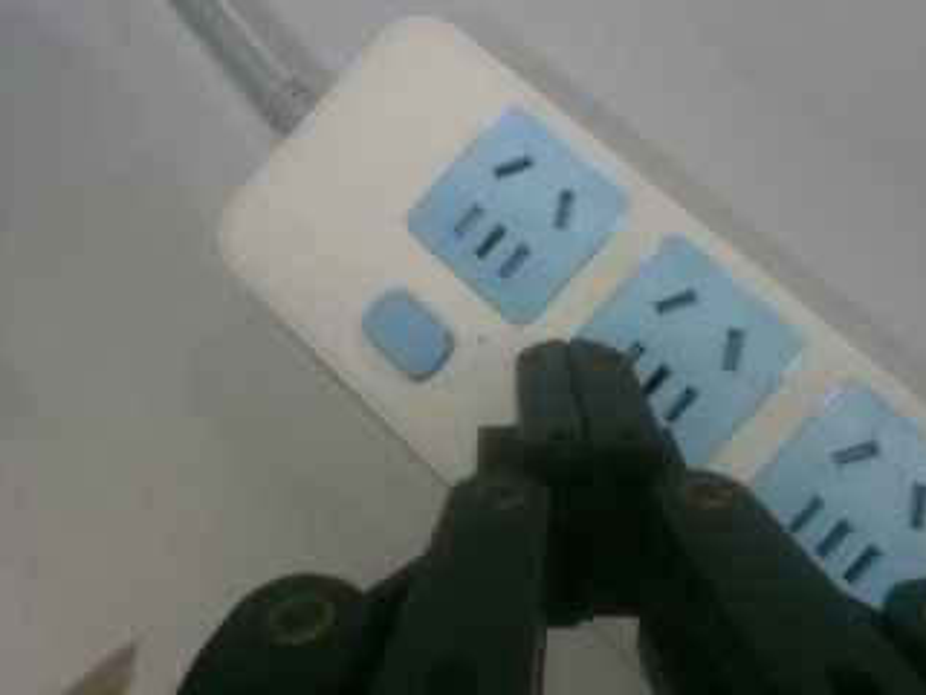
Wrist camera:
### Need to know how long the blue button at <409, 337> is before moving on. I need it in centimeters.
Looks like 2 centimeters.

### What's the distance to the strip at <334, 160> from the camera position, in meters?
About 0.13 meters from the camera.

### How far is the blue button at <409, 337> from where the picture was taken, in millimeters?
That's 126 millimeters.

